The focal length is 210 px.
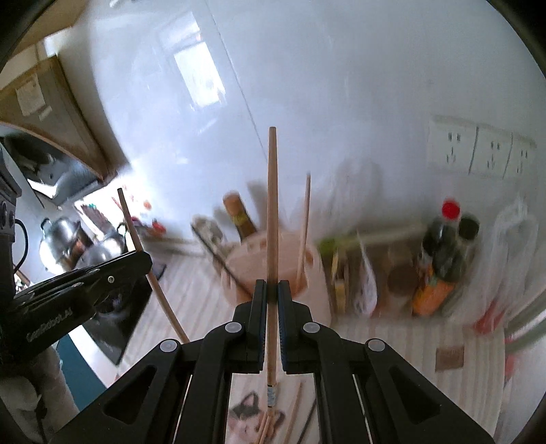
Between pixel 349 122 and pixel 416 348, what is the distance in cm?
42.1

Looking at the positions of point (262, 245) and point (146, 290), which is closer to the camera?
point (262, 245)

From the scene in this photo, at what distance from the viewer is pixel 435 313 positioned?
322mm

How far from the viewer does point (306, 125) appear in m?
0.28

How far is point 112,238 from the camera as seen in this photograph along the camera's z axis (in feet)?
1.93

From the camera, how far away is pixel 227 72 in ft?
0.76

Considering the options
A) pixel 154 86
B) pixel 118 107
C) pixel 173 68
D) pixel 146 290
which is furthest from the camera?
pixel 146 290

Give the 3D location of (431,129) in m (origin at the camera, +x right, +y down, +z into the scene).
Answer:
(0.224, -0.149, 0.210)

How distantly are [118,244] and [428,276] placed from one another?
82.5cm

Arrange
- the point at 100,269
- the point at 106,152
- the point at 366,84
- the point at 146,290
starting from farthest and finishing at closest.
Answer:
the point at 146,290 → the point at 106,152 → the point at 366,84 → the point at 100,269

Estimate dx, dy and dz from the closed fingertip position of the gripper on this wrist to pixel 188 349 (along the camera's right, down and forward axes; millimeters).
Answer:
(-33, 7, -62)

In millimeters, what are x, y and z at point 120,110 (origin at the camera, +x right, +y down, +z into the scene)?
(-324, -262, 302)

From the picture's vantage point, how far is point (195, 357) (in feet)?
0.21

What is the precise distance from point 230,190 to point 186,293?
33.0 centimetres

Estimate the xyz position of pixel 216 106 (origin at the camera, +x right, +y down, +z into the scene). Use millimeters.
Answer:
(-89, -200, 279)

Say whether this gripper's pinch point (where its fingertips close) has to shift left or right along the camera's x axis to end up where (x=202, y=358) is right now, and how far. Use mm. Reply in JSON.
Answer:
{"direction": "left", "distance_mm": 25}

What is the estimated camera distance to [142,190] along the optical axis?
1.623 feet

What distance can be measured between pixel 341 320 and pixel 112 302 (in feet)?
2.11

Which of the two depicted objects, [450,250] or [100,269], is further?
[450,250]

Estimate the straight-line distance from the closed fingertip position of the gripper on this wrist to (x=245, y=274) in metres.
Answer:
0.17

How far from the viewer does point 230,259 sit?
0.32 m

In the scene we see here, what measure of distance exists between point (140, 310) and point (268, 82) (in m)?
0.68

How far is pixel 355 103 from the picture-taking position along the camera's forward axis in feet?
0.75

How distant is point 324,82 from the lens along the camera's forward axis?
0.717ft

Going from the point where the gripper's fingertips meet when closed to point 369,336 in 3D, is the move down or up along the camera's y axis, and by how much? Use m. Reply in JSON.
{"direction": "down", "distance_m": 0.167}

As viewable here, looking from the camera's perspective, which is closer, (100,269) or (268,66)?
(100,269)

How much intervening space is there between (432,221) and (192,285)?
2.021 feet
